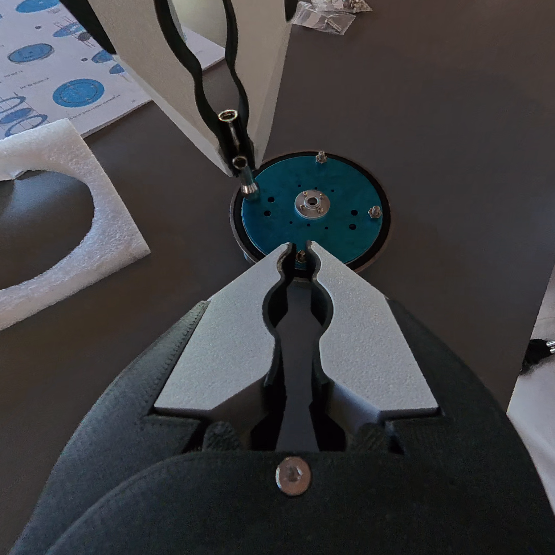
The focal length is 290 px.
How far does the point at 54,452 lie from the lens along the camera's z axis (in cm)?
14.6

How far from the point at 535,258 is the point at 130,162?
28.7cm

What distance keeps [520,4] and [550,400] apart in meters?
0.424

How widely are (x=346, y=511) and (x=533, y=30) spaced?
18.19 inches

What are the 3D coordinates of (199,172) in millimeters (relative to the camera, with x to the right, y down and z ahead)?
(-55, -77, 217)

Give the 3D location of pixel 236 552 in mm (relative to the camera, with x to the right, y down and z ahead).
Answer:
(-6, 39, 44)

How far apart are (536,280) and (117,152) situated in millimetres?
301

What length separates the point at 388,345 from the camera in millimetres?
77

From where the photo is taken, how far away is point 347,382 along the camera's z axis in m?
0.069

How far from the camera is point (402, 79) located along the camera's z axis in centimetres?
25.4

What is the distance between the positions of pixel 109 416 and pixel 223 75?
0.956 ft

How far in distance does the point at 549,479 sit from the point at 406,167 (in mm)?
262

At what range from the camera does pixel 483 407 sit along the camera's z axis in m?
0.061

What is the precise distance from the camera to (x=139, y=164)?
0.223 m

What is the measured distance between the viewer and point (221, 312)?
94 millimetres

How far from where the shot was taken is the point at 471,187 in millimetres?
199

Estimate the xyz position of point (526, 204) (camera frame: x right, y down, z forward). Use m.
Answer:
(0.177, -0.052, 0.191)

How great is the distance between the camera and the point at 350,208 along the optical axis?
164 mm
